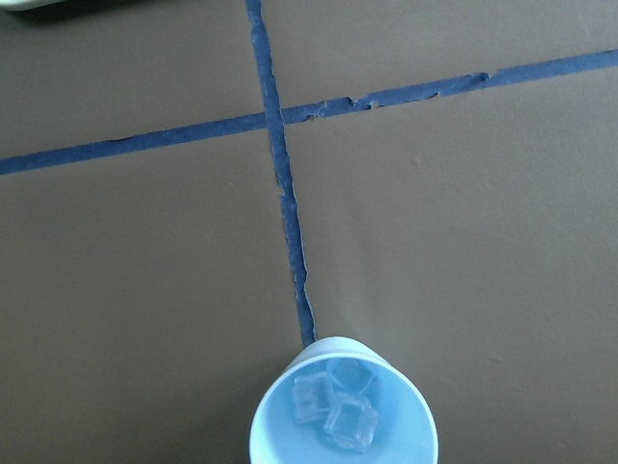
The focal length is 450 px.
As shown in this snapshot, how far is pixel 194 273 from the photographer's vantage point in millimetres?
271

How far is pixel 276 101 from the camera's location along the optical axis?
0.891ft

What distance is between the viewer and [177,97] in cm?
27.4

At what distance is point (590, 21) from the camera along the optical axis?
264mm

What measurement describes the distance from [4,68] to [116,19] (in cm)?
7.7

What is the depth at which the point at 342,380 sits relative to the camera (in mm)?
257

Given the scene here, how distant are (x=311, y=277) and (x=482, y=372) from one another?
0.377ft

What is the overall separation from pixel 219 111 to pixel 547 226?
207mm

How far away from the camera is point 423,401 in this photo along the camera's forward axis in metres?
0.18

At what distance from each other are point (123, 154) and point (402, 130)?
0.561ft

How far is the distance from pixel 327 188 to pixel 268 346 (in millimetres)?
101

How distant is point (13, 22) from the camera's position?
11.01 inches

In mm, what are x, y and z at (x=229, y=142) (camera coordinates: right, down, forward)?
(-49, -54, 272)

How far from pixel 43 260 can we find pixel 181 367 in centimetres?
10.8

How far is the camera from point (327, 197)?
26.9 centimetres

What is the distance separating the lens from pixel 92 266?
0.27m

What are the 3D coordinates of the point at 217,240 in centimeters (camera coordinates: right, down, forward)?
(-5.6, 0.6, 27.1)

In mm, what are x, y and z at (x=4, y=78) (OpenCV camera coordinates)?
(-192, -95, 279)
